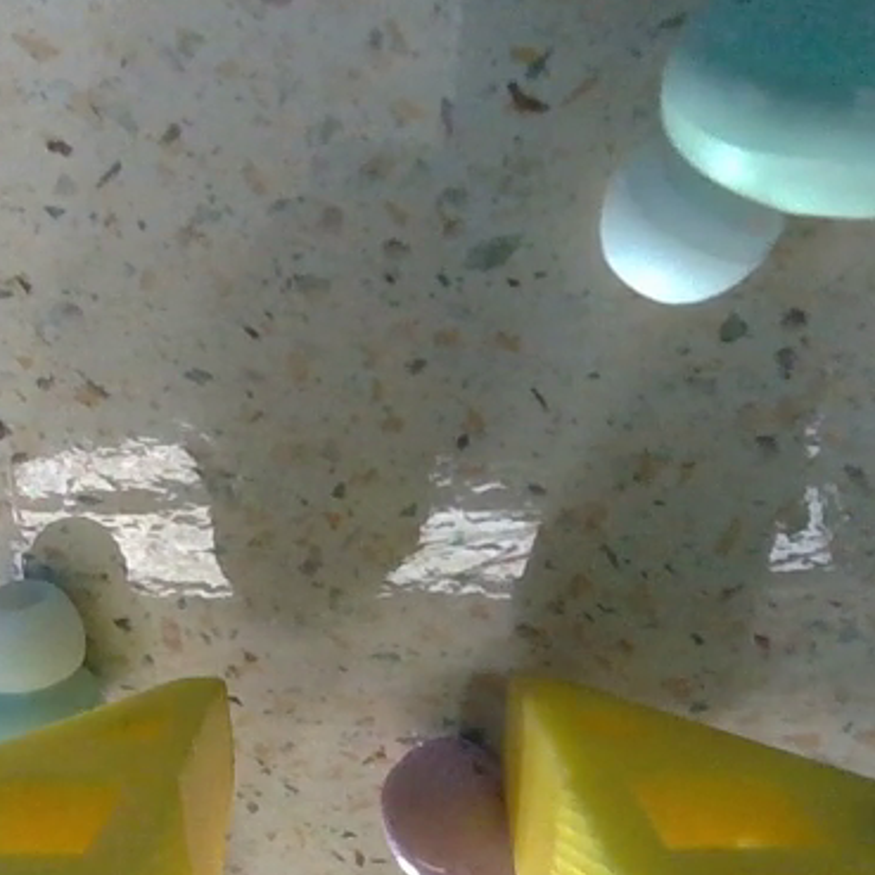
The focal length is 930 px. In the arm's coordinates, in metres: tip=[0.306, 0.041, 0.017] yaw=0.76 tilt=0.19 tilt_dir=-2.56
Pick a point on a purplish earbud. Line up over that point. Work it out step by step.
Purplish earbud: at (449, 833)
Going straight down, the gripper lands at: (379, 669)
Error right in the picture ≈ 0.009 m
Error up in the picture ≈ -0.009 m
Picture right, in the arm's axes = (cos(yaw), sin(yaw)) = (cos(0.76), sin(0.76)) = (0.725, 0.689)
Picture up, in the arm's axes = (-sin(yaw), cos(yaw)) = (-0.689, 0.725)
Move = error right × picture right + error up × picture up = 0.009 × (0.725, 0.689) + (-0.009) × (-0.689, 0.725) = (0.013, 0.000) m
Goal = tip + move = (0.306, 0.041) + (0.013, 0.000) = (0.319, 0.041) m
Distance to move = √(0.013² + 0.000²) = 0.013 m
Lined up to begin with (within 0.02 m)? 0.013 < 0.02, so yes
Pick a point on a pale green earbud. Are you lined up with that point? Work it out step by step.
Pale green earbud: at (22, 660)
Going straight down, the gripper lands at: (379, 669)
Error right in the picture ≈ -0.036 m
Error up in the picture ≈ 0.004 m
Picture right, in the arm's axes = (cos(yaw), sin(yaw)) = (cos(0.76), sin(0.76)) = (0.725, 0.689)
Picture up, in the arm's axes = (-sin(yaw), cos(yaw)) = (-0.689, 0.725)
Move = error right × picture right + error up × picture up = -0.036 × (0.725, 0.689) + 0.004 × (-0.689, 0.725) = (-0.029, -0.022) m
Goal = tip + move = (0.306, 0.041) + (-0.029, -0.022) = (0.277, 0.019) m
Distance to move = √((-0.029)² + (-0.022)²) = 0.036 m
Lined up (within 0.02 m)? 0.036 ≥ 0.02, so no
